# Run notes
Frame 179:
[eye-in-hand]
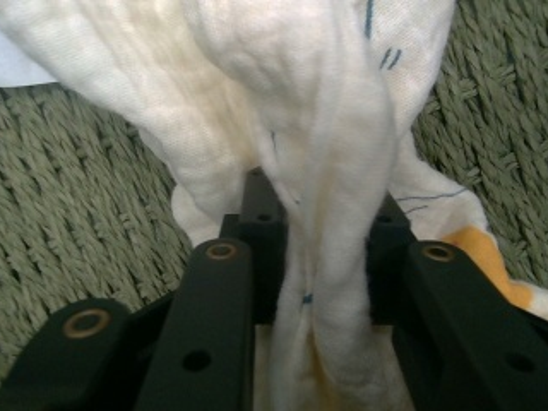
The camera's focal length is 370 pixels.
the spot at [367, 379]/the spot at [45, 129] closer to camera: the spot at [367, 379]
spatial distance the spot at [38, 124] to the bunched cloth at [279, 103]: 0.083 meters
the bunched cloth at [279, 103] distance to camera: 0.091 meters
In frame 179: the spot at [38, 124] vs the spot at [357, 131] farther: the spot at [38, 124]
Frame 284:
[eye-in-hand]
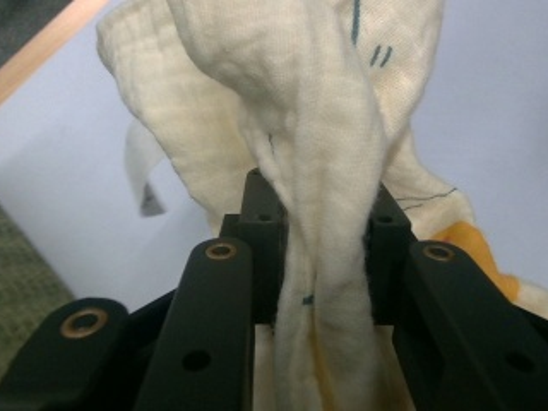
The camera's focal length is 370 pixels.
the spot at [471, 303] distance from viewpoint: 0.062 meters
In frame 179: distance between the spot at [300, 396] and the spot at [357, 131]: 0.064 meters
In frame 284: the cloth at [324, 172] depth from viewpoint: 0.087 meters
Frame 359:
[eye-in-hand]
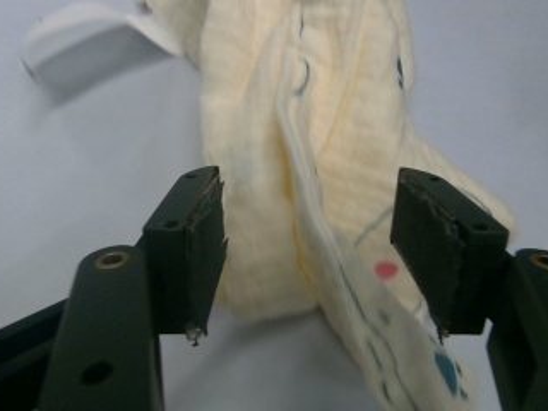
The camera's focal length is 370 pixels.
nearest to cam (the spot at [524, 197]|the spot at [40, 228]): the spot at [40, 228]
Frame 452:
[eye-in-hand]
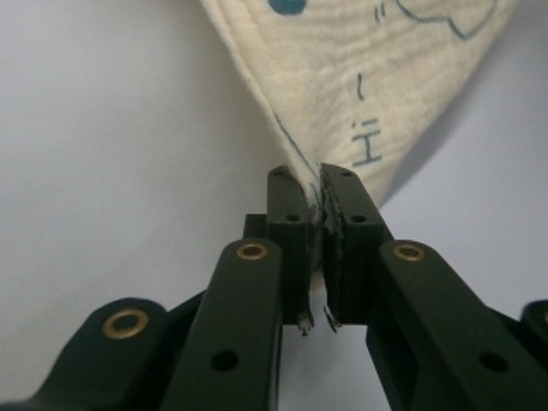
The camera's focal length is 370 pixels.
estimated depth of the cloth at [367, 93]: 0.140 meters
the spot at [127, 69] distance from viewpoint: 0.146 meters
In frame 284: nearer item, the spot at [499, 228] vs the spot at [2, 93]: the spot at [499, 228]
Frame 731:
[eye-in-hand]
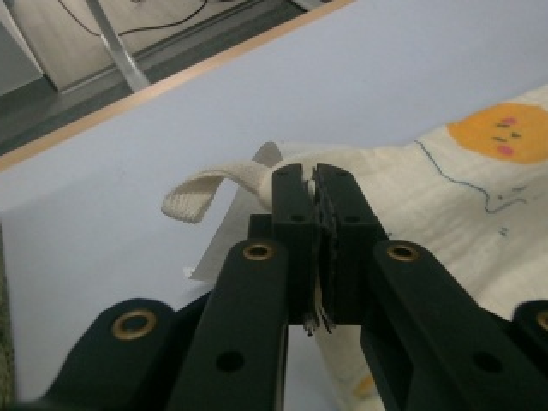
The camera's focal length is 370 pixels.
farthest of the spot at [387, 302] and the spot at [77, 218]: the spot at [77, 218]
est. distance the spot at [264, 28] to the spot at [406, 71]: 1.346 meters
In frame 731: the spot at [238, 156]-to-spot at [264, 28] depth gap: 1.222 meters
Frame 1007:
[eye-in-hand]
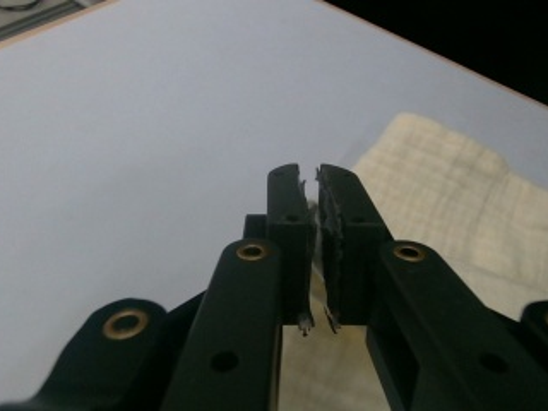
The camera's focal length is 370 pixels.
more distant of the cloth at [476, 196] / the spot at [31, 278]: the cloth at [476, 196]
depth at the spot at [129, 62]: 0.259 meters
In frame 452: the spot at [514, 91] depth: 0.179 meters
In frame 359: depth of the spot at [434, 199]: 0.088 meters
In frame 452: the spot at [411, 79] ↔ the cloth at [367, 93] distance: 0.030 meters
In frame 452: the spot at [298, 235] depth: 0.082 meters
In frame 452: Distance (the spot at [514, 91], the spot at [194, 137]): 0.158 meters
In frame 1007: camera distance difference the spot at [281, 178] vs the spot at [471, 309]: 0.044 meters
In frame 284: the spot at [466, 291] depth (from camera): 0.064 meters
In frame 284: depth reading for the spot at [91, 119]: 0.289 meters
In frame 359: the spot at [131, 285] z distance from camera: 0.067 meters
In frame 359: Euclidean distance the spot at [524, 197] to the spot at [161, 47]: 0.201 meters
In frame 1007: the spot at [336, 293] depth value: 0.089 meters
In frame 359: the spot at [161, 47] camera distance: 0.193 meters
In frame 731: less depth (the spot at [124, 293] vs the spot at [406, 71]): the spot at [124, 293]
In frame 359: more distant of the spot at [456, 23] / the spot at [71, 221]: the spot at [456, 23]
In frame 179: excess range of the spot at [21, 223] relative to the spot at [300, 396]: 0.038 meters
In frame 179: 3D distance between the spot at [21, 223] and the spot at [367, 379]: 0.120 meters
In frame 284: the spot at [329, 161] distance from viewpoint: 0.085 meters
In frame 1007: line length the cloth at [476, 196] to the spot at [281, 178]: 0.154 meters
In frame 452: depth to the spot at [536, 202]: 0.148 meters
